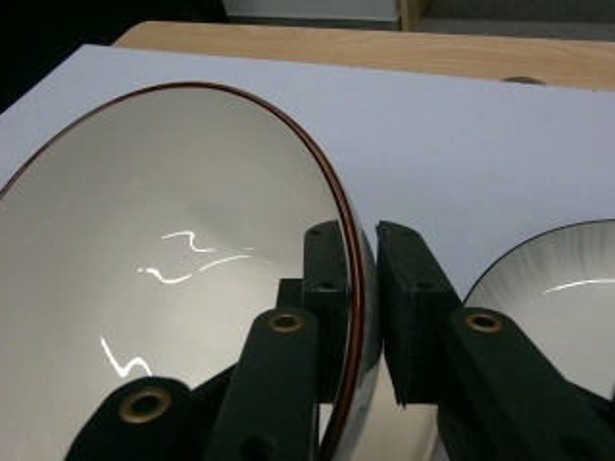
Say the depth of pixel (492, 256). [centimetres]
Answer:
24.3
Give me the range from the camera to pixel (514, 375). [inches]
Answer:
2.1
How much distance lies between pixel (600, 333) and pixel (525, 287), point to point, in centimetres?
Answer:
4.0
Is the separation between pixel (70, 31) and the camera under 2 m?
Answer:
yes
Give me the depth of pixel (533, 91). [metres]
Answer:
0.316
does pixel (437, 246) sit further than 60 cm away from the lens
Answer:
no
